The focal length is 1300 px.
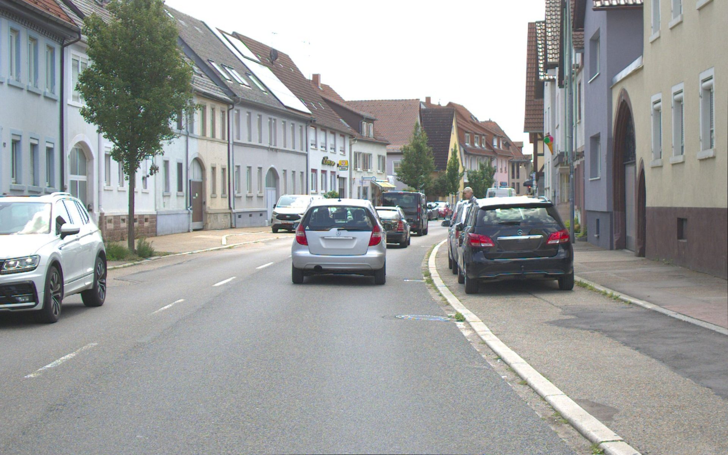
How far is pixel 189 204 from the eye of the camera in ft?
193

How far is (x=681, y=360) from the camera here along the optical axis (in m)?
12.1

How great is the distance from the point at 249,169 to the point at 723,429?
63.7 m

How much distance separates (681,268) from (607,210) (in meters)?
13.3

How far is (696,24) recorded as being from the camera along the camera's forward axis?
24287 mm

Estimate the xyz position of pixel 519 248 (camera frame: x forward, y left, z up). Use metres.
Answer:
(20.54, -2.50, -0.40)

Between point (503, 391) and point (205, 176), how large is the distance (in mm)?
52509

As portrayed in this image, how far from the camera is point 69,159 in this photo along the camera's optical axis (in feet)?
133

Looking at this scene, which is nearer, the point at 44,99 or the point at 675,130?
the point at 675,130

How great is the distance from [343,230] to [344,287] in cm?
103

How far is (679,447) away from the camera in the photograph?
26.6 ft

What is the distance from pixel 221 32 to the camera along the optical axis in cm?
7954

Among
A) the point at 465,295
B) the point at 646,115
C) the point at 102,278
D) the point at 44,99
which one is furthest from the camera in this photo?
the point at 44,99

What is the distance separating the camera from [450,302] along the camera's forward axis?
1994cm

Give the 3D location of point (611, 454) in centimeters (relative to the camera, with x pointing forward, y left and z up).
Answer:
(799, -154, -141)

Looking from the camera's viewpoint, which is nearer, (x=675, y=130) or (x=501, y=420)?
(x=501, y=420)

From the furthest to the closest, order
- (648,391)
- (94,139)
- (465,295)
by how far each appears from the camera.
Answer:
1. (94,139)
2. (465,295)
3. (648,391)

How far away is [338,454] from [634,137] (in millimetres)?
27192

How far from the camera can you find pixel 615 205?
3547 cm

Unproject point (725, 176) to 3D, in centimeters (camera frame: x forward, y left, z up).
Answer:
(2185, -613, 78)

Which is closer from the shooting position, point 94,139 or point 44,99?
point 44,99

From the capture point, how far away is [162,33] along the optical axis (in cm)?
3732

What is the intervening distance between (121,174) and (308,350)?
35271mm
